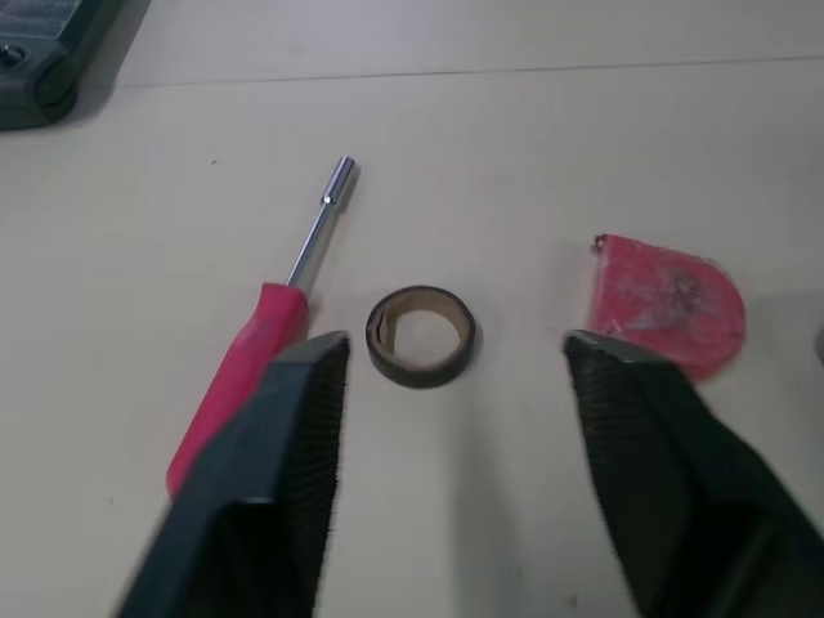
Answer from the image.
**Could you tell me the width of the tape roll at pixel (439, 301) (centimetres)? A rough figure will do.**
Something like 4 cm.

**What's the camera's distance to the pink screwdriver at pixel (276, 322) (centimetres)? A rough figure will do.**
Around 19 cm.

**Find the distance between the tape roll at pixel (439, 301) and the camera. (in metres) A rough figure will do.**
Around 0.21 m.

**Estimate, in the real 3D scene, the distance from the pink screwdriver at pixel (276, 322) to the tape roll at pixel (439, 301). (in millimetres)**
It comes to 66 mm.

